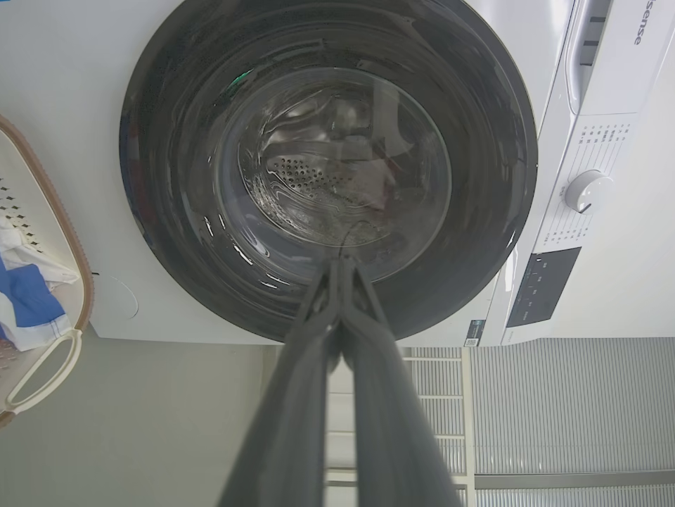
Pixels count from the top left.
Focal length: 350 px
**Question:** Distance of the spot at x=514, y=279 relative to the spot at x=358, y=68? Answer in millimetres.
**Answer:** 377 mm.

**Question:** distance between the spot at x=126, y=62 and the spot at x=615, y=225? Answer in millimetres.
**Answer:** 690 mm.

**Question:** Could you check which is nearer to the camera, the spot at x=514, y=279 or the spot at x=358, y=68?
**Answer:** The spot at x=358, y=68.

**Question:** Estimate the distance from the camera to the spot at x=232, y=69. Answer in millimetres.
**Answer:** 355 mm.

